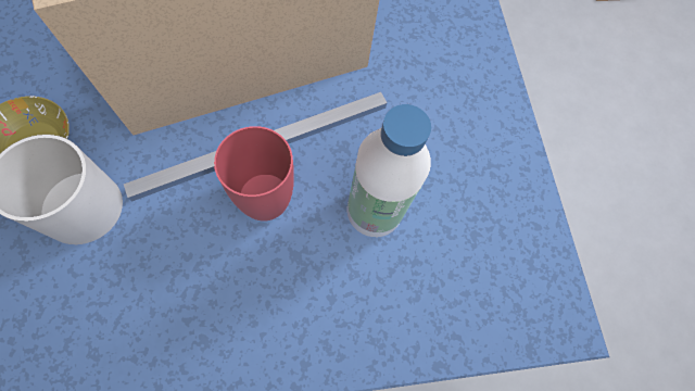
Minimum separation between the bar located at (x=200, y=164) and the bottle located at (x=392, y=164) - 7.1 centimeters
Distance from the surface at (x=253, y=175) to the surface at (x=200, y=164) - 5.0 centimeters
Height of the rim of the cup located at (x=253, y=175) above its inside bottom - 7.9 centimeters
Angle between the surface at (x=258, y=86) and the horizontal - 90°
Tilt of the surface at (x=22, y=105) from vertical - 38°
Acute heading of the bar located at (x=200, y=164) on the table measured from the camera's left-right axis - 25°
